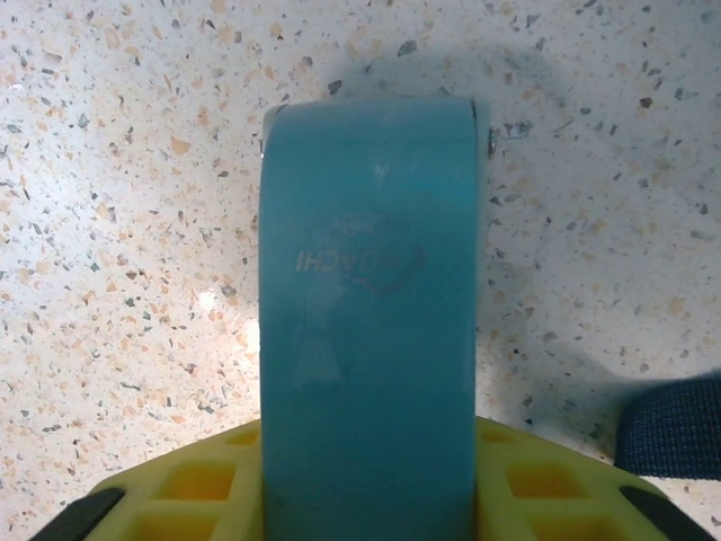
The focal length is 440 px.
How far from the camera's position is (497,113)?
101 mm

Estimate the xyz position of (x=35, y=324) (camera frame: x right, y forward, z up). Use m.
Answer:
(-0.099, 0.132, -0.015)

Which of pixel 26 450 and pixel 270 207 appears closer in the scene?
pixel 270 207

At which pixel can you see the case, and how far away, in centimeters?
[366, 293], 6.9 centimeters

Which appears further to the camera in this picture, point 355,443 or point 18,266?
point 18,266

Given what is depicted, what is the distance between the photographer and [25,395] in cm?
13.8

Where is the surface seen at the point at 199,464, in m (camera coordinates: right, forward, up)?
(-0.027, 0.072, -0.031)

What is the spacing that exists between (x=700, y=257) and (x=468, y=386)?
7.3cm

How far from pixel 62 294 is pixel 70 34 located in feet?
0.231

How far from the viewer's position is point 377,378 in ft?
0.228

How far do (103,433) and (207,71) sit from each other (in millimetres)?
113

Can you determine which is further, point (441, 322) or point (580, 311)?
point (580, 311)

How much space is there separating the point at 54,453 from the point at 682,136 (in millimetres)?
197

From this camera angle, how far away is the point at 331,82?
0.104 meters

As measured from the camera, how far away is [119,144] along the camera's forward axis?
0.116 meters

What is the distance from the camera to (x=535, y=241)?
106 mm

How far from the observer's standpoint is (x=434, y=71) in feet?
0.330

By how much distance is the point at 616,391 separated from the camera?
11.1 centimetres
